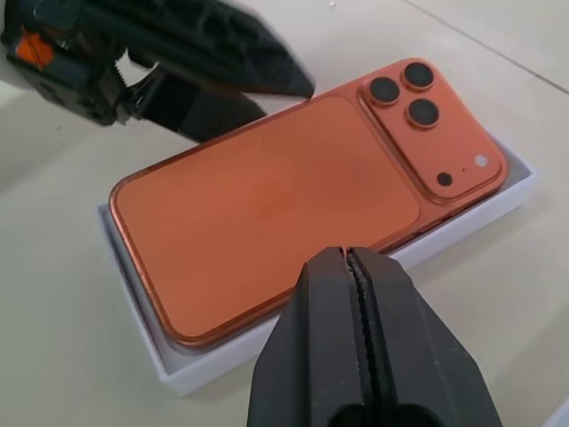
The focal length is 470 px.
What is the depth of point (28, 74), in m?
0.16
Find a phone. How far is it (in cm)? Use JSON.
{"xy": [379, 159], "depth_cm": 20.6}
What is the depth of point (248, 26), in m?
0.15
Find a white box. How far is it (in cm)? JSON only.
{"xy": [184, 369], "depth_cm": 16.8}
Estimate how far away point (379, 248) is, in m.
0.19
